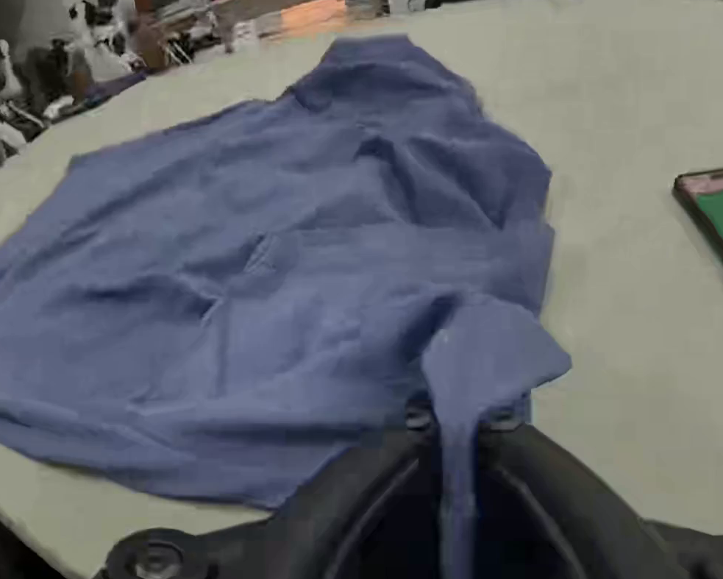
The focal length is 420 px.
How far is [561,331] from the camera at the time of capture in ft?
0.562

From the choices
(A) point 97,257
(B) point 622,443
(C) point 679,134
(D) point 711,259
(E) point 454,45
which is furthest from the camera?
(E) point 454,45

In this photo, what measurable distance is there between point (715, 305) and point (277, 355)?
19.5 cm

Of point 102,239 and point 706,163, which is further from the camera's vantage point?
point 102,239

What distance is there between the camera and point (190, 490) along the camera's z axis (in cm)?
13.7

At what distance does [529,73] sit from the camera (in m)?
0.381

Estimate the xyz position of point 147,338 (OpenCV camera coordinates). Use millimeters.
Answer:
(-127, 32, 233)

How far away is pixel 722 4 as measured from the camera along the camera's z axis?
0.510 metres

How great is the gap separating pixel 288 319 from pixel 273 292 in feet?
0.176

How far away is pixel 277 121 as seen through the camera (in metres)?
0.400

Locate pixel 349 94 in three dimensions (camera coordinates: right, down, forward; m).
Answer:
(-0.017, -0.185, 0.374)

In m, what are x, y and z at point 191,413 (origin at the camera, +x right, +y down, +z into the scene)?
(-0.066, 0.049, 0.152)

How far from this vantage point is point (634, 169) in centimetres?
22.7

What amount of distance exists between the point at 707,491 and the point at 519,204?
173 mm

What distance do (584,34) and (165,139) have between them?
0.592 metres

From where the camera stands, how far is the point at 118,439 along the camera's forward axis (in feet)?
0.515

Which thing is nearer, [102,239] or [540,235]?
[540,235]

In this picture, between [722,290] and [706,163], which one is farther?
[706,163]

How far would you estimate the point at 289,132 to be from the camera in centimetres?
35.9

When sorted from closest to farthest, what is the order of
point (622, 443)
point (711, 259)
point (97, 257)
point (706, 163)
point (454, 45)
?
point (622, 443) < point (711, 259) < point (706, 163) < point (97, 257) < point (454, 45)

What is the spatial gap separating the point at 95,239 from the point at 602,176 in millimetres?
415

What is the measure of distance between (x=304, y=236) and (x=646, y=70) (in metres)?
0.396

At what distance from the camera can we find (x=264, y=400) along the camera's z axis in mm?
145
